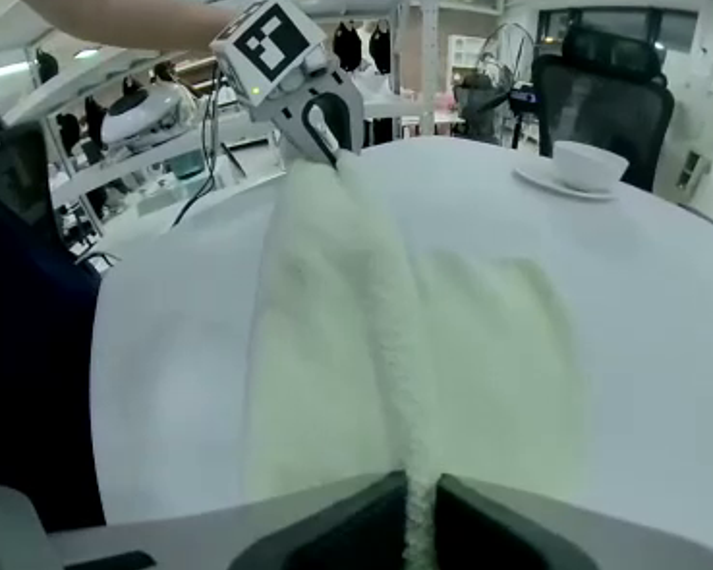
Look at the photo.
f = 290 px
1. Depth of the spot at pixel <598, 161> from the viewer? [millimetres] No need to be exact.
262 millimeters.
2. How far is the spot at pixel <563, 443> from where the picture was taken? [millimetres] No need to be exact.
97 millimeters.
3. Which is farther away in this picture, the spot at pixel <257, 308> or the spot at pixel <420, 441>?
The spot at pixel <257, 308>.
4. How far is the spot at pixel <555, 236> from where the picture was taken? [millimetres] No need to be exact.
233 millimeters.
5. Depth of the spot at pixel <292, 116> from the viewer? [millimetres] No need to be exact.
303 millimeters.
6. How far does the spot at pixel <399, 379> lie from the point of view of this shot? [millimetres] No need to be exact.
132 millimeters.
